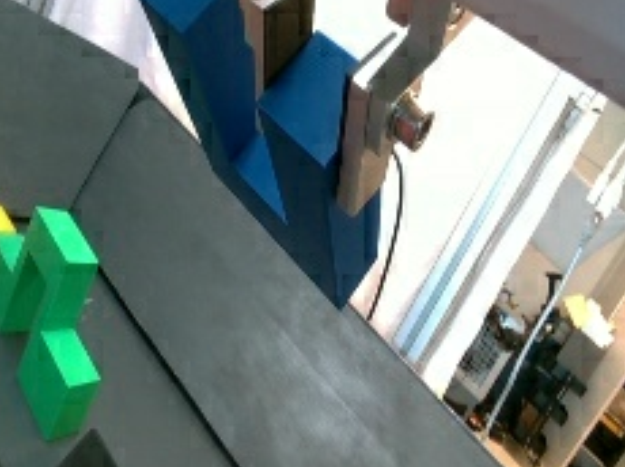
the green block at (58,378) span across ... 6 cm
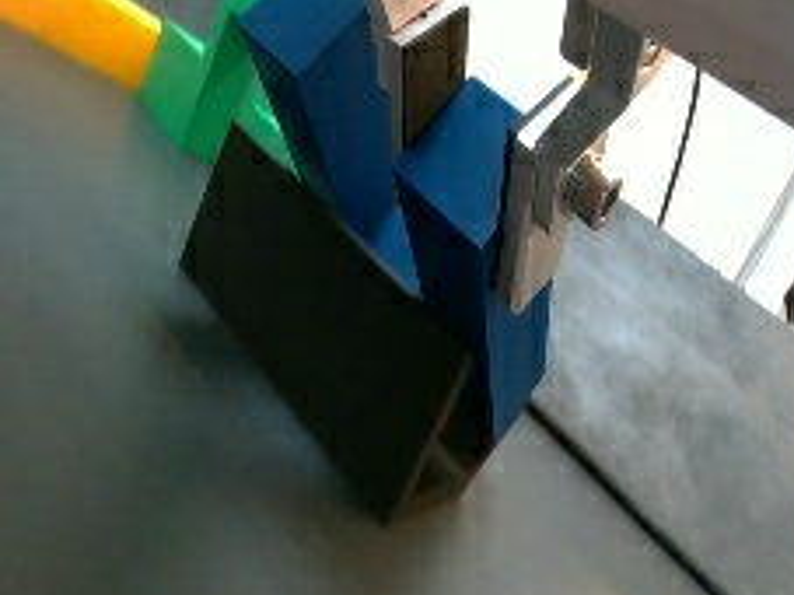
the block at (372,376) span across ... 5 cm
